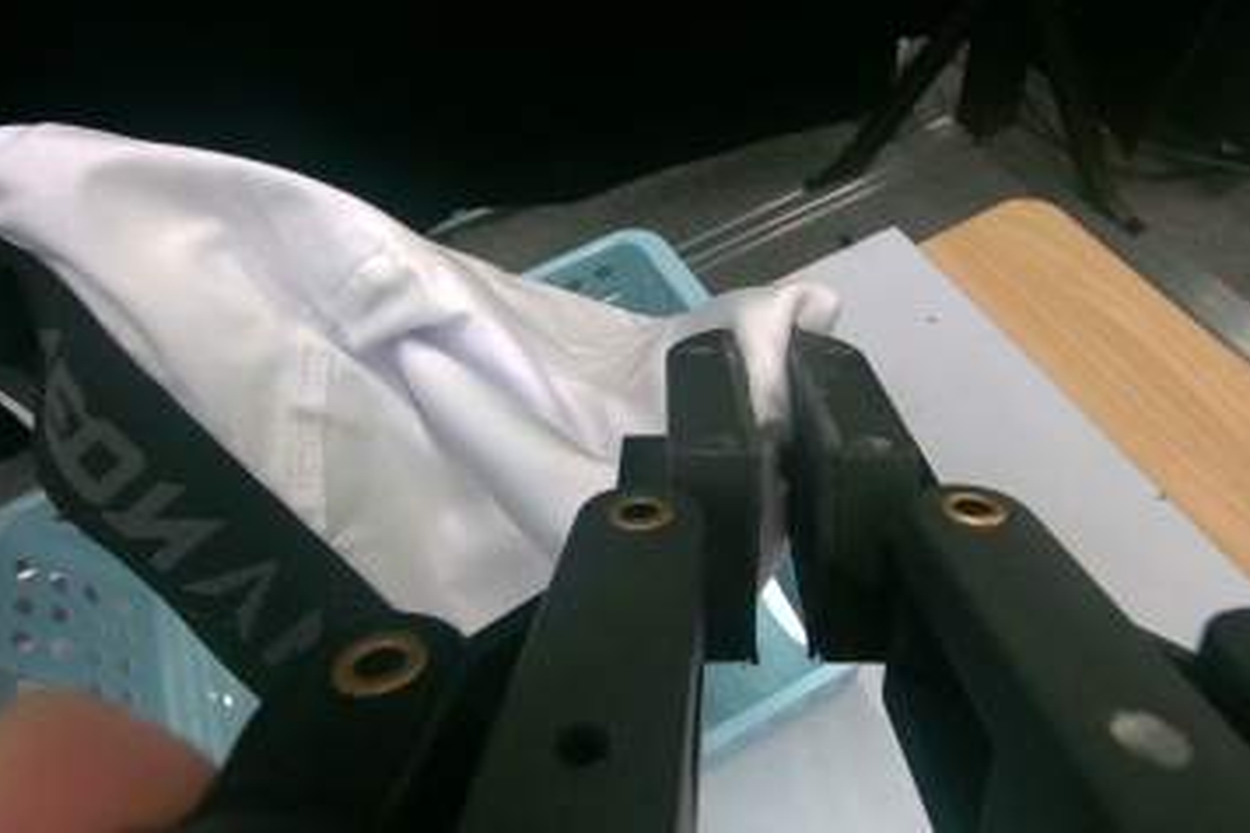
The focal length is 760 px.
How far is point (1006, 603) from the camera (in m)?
0.060
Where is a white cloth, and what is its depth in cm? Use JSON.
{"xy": [421, 386], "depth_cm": 15.2}
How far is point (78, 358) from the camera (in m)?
0.158
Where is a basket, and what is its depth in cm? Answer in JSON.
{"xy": [71, 628], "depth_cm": 30.8}
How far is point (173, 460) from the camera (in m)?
0.161
